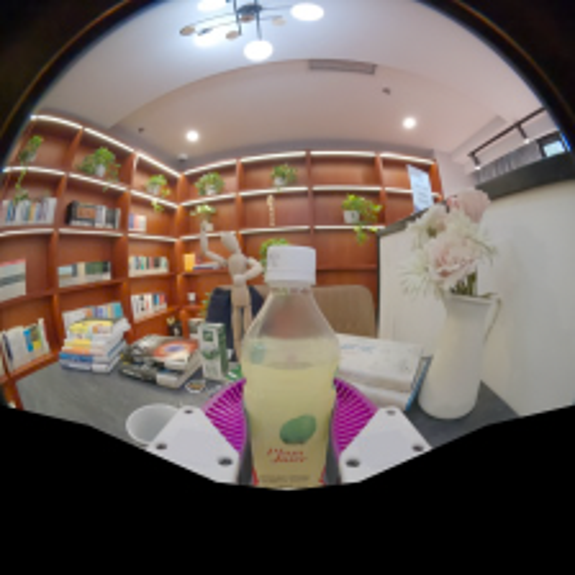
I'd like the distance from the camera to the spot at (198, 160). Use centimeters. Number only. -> 230.1
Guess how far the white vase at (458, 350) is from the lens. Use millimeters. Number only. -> 258
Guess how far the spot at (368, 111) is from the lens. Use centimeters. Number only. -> 147.8
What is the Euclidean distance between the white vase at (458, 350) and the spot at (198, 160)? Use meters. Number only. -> 2.970
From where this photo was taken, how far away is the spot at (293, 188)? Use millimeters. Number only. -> 2184
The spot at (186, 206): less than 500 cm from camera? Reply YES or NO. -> YES
